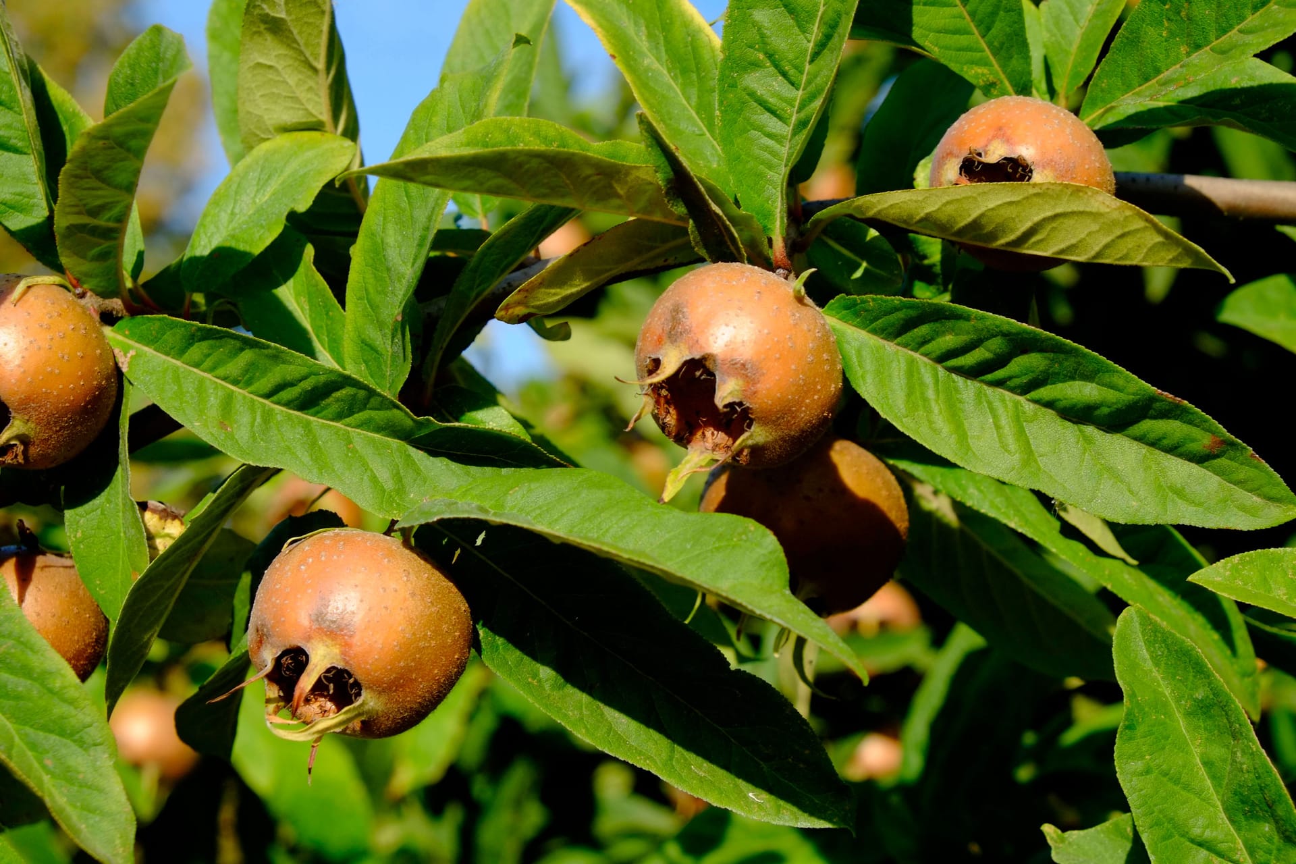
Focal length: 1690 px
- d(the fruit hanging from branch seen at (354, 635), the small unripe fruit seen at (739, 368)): 8.3 centimeters
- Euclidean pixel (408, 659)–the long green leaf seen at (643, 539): 5.5 centimeters
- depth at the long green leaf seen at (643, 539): 27.5 centimeters
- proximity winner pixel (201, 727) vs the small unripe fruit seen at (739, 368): the small unripe fruit seen at (739, 368)
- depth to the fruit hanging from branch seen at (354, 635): 30.0 centimeters
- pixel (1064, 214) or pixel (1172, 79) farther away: pixel (1172, 79)
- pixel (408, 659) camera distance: 30.1 centimeters
